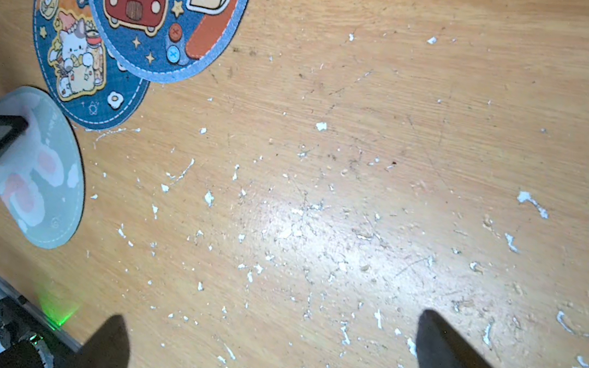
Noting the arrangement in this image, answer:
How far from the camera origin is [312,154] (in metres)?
0.251

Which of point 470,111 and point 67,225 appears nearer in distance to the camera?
point 470,111

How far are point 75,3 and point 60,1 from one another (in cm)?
2.3

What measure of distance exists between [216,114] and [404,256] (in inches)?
6.31

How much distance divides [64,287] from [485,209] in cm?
44.3

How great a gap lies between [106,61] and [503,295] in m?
0.342

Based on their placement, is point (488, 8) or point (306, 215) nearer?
point (488, 8)

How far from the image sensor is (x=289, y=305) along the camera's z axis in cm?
29.1

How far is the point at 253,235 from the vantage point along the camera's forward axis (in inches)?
11.39

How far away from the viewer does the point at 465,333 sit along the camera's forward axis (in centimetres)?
23.9

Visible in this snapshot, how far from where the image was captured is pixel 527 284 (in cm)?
21.8

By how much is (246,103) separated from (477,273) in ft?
0.572

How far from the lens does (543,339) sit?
222mm

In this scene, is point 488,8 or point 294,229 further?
point 294,229

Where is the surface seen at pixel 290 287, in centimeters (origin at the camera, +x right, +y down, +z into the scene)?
(-0.5, 6.9, 28.6)

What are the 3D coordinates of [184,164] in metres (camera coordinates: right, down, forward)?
(-0.093, -0.016, 0.303)

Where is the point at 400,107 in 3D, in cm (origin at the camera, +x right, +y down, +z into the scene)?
(6.2, -4.3, 22.0)

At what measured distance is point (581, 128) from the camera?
189 millimetres

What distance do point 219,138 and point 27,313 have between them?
1.299 ft

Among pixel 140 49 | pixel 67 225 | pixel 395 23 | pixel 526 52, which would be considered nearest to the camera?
pixel 526 52

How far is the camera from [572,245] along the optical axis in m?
0.205

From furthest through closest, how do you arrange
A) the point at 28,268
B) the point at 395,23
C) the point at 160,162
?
the point at 28,268, the point at 160,162, the point at 395,23

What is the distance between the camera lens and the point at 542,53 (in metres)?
0.186
